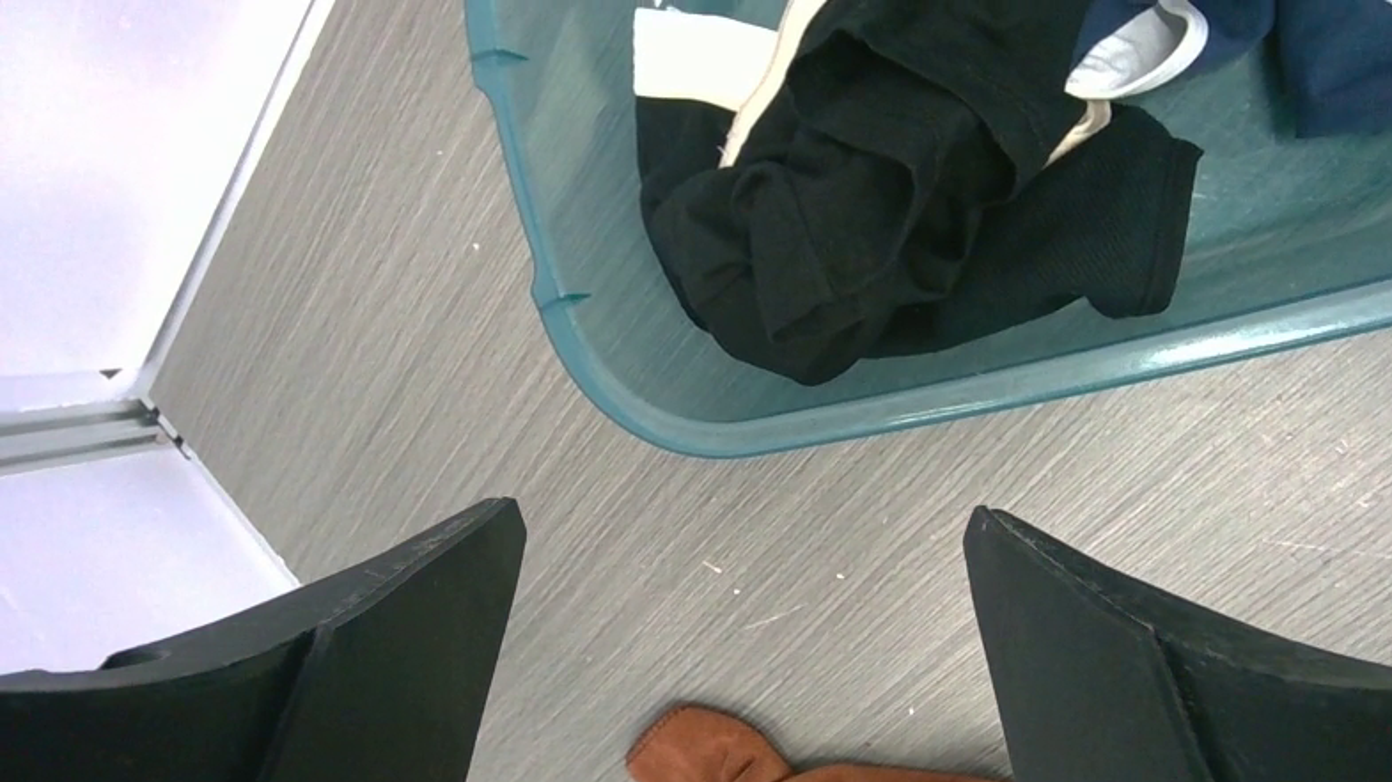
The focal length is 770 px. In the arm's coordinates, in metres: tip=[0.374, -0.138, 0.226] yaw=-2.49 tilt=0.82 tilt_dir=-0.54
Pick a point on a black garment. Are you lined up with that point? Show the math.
Black garment: at (821, 240)
Where the gripper would land if lowered straight down: (878, 441)
Gap right in the image ≈ -0.012 m
Gap up in the image ≈ 0.066 m
Image right, in the arm's axes = (cos(yaw), sin(yaw)) = (cos(-2.49), sin(-2.49)) = (-0.795, -0.606)
Image up, in the arm's axes = (-sin(yaw), cos(yaw)) = (0.606, -0.795)
Move = gap right × image right + gap up × image up = -0.012 × (-0.795, -0.606) + 0.066 × (0.606, -0.795) = (0.050, -0.045) m
New position = tip + move = (0.374, -0.138) + (0.050, -0.045) = (0.424, -0.183) m
Distance to move = √(0.050² + (-0.045)²) = 0.067 m
Lined up (within 0.02 m)? 0.067 ≥ 0.02, so no
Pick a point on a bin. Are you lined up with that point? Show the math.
Bin: at (1345, 226)
Where the gripper would land if lowered straight down: (878, 441)
Gap right in the image ≈ 0.152 m
Gap up in the image ≈ 0.077 m
Image right, in the arm's axes = (cos(yaw), sin(yaw)) = (cos(-2.49), sin(-2.49)) = (-0.795, -0.606)
Image up, in the arm's axes = (-sin(yaw), cos(yaw)) = (0.606, -0.795)
Move = gap right × image right + gap up × image up = 0.152 × (-0.795, -0.606) + 0.077 × (0.606, -0.795) = (-0.074, -0.153) m
New position = tip + move = (0.374, -0.138) + (-0.074, -0.153) = (0.300, -0.291) m
Distance to move = √((-0.074)² + (-0.153)²) = 0.170 m
Lined up (within 0.02 m)? 0.170 ≥ 0.02, so no
